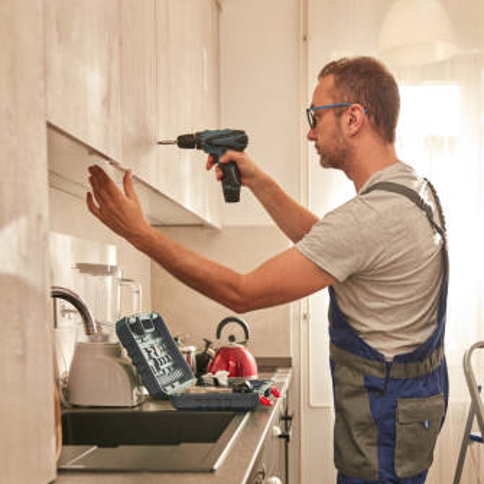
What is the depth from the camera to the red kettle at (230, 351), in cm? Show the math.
Opposite edges: (232, 315), (232, 378)
Actual size parallel to the image plane ≈ 22.2 cm
Size in the image = 378 − 315 = 63 px
Focal length ≈ 750 px
Depth = focal length × actual size / size in the image = 750 × 22.2 / 63 = 264.3 cm
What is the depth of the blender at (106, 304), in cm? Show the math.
Opposite edges: (106, 264), (106, 407)
Actual size parallel to the image plane ≈ 38.8 cm
Size in the image = 407 − 264 = 143 px
Depth = focal length × actual size / size in the image = 750 × 38.8 / 143 = 203.5 cm
